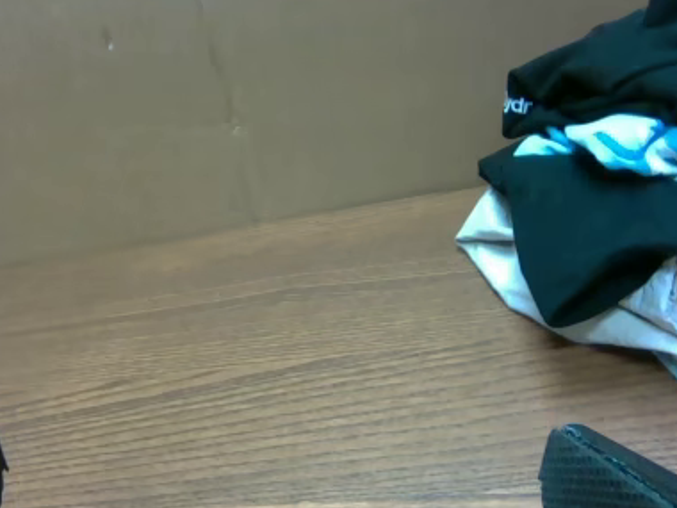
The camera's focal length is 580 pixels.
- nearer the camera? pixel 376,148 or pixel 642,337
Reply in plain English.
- I'd say pixel 642,337.
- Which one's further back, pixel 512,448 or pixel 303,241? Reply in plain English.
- Pixel 303,241 is farther.
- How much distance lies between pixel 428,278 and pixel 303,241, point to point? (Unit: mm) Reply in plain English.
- The distance is about 152 millimetres.
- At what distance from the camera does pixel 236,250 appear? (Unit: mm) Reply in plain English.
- Approximately 592 millimetres.
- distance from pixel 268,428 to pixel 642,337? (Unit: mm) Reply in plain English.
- ~220 millimetres
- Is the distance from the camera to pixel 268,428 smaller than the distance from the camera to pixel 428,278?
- Yes
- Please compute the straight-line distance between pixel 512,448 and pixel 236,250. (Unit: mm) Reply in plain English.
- It comes to 352 millimetres.
